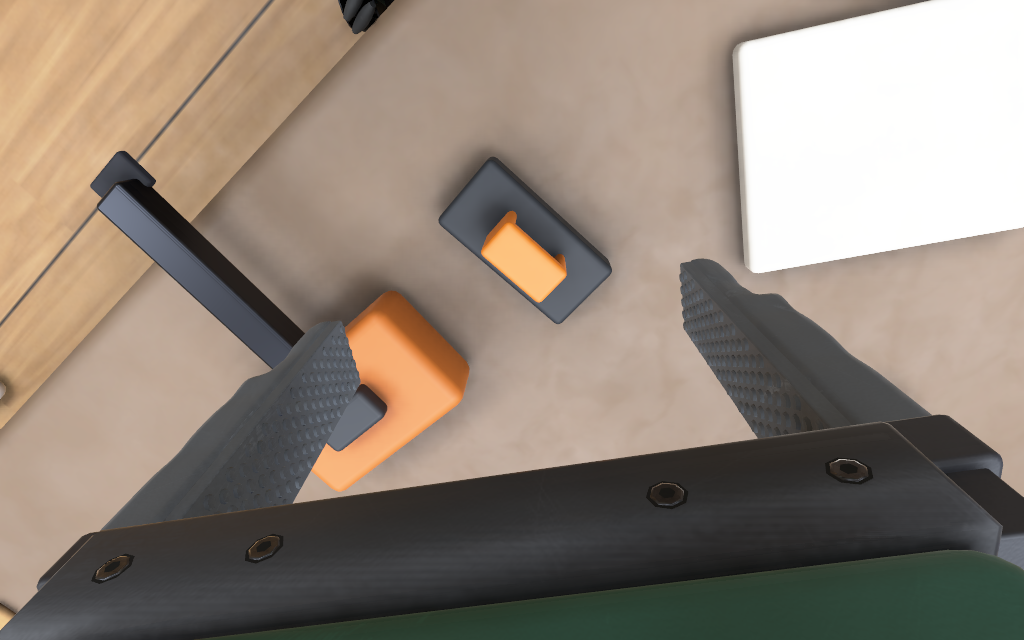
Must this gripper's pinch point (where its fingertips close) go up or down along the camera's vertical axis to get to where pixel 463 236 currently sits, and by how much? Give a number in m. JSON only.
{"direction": "up", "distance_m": 0.051}

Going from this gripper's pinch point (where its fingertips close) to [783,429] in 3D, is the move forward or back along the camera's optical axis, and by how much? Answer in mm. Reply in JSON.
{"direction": "back", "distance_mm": 76}

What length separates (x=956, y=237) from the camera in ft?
1.064

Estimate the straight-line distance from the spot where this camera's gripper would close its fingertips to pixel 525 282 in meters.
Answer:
0.119

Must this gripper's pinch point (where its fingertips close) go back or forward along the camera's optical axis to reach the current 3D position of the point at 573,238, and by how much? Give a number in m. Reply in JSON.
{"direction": "forward", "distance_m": 0.144}

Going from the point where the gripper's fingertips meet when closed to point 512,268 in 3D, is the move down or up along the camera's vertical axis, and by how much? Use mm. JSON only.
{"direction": "up", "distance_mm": 29}

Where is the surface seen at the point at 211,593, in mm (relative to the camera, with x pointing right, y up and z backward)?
(-35, -32, -65)

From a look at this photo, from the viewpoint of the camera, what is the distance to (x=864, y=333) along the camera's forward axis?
1.204ft

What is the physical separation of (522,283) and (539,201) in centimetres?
5.5

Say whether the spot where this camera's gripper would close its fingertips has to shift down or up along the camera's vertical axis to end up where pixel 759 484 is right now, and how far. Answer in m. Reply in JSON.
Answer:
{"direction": "down", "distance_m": 0.017}

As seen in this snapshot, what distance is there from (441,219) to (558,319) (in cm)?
9.4

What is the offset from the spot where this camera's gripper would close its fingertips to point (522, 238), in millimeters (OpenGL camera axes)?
(5, 45, -108)

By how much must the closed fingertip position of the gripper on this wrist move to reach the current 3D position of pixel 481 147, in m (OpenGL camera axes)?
(-0.019, 0.105, -0.150)

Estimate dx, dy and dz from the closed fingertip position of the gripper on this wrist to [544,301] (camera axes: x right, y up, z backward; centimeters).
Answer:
(2.0, 1.3, -15.9)

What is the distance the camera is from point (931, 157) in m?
0.308

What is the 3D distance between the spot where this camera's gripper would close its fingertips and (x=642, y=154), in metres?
0.194

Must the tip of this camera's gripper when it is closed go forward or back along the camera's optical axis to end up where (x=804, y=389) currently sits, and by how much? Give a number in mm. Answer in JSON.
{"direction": "back", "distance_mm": 85}

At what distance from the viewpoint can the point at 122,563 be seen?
0.073m

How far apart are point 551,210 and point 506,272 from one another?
0.057 meters

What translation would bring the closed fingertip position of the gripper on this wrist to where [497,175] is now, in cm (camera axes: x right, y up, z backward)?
(-0.8, 8.4, -13.2)
